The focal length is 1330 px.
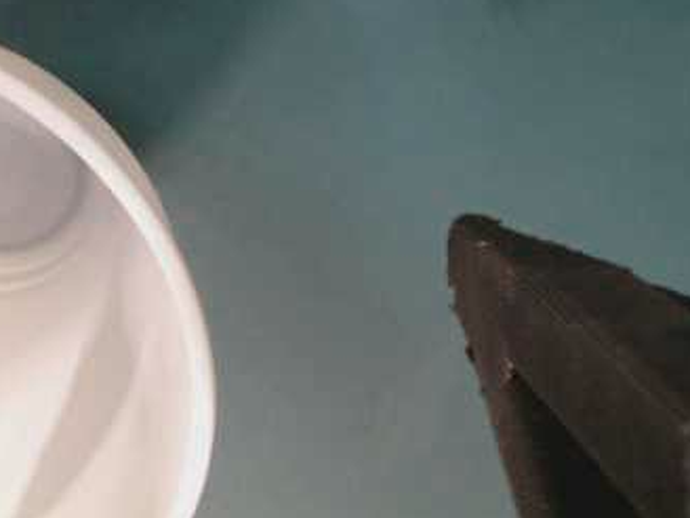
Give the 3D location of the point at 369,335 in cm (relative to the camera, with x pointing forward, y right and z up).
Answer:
(22.0, 0.4, -1.3)

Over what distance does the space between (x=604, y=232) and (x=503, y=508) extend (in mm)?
53

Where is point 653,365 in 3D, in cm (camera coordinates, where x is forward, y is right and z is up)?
(7.9, 1.8, -0.6)

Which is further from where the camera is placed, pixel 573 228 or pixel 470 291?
pixel 573 228

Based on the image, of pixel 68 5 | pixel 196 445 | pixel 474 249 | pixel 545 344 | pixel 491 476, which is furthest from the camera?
pixel 491 476

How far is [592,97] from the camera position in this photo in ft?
0.68

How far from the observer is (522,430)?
11.1 centimetres

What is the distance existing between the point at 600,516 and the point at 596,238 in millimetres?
117

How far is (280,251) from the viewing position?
8.44 inches

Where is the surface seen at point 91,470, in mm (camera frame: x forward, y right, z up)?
(181, -35, -29)

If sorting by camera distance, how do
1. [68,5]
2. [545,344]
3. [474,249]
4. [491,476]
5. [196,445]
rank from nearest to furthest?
1. [545,344]
2. [474,249]
3. [196,445]
4. [68,5]
5. [491,476]

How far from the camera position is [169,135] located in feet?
0.68

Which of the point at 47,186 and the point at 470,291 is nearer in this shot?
the point at 470,291

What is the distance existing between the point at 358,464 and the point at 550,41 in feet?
0.26

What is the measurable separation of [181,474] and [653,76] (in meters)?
0.10

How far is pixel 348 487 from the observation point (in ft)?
0.76

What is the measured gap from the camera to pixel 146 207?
0.13 m

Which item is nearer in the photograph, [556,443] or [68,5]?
[556,443]

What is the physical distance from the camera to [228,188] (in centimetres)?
21.0

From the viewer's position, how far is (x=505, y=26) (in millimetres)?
202

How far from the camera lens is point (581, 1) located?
20.2 centimetres

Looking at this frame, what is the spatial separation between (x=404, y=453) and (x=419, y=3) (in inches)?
3.04

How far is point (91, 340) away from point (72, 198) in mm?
24
